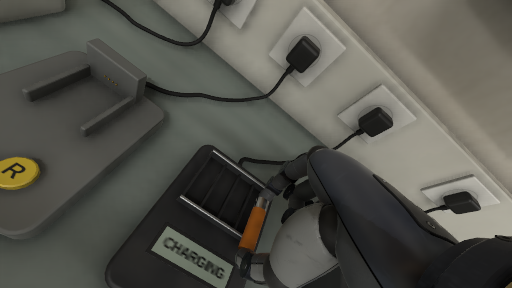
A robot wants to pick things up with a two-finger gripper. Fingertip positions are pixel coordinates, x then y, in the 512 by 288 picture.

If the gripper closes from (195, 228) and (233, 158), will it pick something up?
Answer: Yes

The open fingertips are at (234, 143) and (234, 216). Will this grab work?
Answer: No

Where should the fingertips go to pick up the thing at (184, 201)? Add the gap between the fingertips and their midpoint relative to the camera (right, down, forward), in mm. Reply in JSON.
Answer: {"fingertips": [[186, 167], [253, 212]], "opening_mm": 86, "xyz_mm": [-37, 49, 210]}

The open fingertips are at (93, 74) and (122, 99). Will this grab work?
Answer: No

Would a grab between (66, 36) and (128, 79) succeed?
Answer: No

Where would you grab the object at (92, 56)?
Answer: [[52, 66], [129, 119]]

